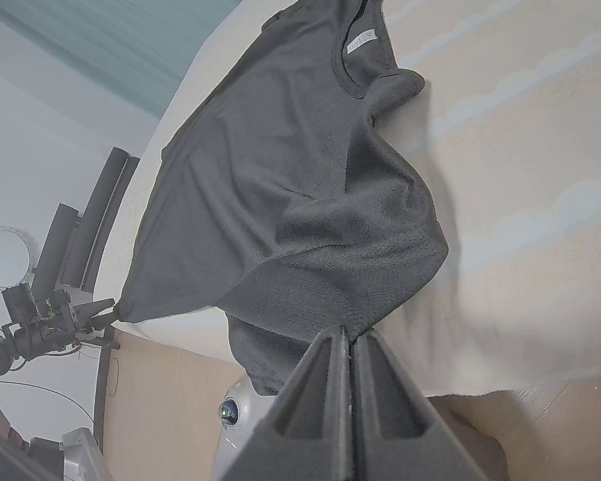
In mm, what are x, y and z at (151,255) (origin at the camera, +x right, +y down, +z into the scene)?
(-236, 30, 431)

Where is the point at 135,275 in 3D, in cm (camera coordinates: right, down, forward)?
(-29.1, 6.9, 47.1)

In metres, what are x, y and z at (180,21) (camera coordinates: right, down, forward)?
(-0.888, -1.436, 1.503)

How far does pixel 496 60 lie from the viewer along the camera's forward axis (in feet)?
0.39

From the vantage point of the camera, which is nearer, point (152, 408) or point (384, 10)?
point (384, 10)

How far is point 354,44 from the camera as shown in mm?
212

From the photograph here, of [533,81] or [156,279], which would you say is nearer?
[533,81]

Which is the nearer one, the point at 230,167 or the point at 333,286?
the point at 333,286

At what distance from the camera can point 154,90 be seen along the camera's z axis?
2.16 meters

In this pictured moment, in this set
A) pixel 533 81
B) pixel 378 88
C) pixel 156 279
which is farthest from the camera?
pixel 156 279

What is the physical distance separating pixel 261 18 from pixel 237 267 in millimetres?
635

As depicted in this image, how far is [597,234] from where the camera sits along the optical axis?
73 millimetres

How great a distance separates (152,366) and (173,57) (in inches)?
83.12

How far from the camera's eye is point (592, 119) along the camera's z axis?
0.249 ft

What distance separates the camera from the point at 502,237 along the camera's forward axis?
0.10 meters

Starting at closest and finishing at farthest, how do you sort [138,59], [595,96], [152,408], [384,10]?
[595,96]
[384,10]
[152,408]
[138,59]

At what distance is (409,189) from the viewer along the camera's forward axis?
12.0cm

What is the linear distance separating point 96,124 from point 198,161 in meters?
2.44

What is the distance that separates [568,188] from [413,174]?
0.07 meters

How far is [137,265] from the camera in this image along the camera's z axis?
47.8cm

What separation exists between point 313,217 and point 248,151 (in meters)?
0.16

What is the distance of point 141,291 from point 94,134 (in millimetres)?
2386

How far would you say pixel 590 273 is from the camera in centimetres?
7.5
